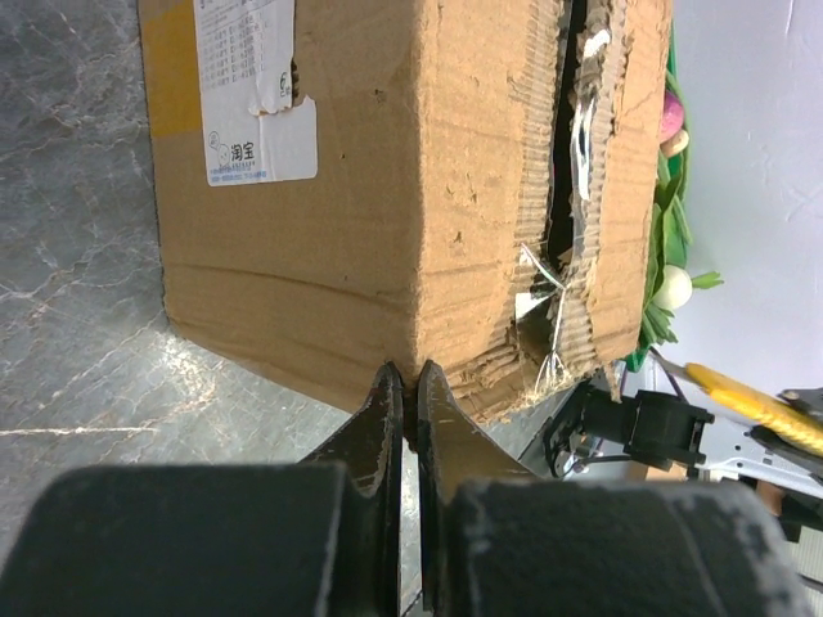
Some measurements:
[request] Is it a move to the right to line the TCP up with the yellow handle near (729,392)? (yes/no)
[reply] yes
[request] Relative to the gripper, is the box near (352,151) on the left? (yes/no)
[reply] yes
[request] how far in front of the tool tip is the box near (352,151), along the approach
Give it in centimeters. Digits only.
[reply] 3.8
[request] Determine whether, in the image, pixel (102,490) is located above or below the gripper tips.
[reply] below
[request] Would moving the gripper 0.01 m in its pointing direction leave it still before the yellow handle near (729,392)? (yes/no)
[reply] yes
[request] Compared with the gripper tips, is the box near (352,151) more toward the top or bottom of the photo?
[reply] top
